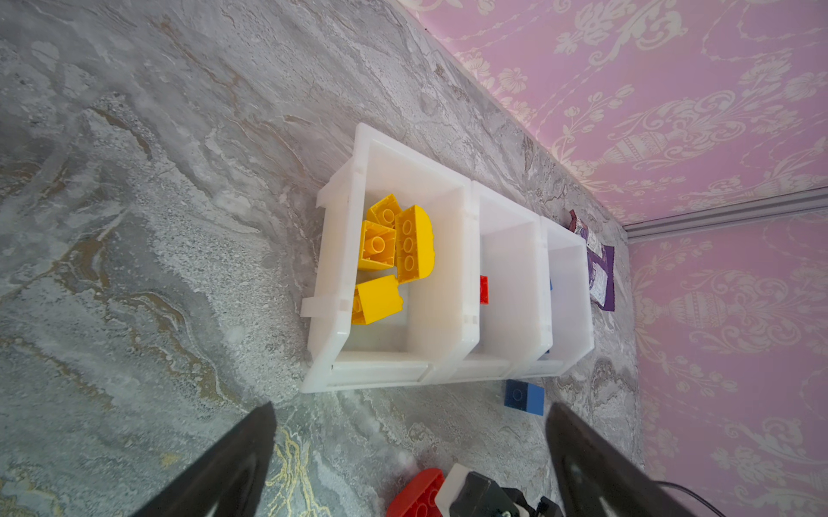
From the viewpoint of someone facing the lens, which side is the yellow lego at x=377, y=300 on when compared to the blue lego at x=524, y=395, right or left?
Right.

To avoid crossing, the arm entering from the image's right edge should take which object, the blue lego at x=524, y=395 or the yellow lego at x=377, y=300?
The blue lego.

